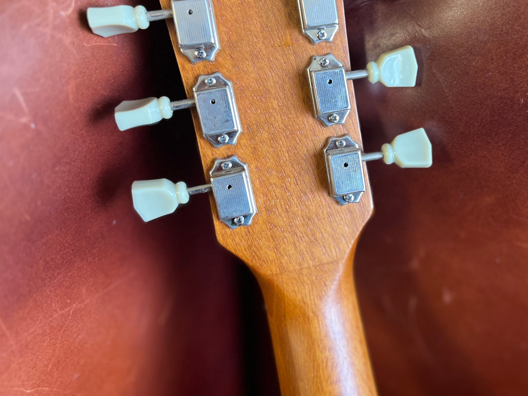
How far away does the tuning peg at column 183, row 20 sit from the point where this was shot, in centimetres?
About 31 cm from the camera.
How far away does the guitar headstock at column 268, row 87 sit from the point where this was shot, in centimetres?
About 33 cm from the camera.
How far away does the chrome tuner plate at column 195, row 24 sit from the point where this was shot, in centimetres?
About 32 cm from the camera.
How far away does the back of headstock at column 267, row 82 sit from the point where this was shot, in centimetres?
About 33 cm from the camera.
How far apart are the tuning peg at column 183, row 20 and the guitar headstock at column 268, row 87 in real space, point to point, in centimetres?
I'd say 5 cm.
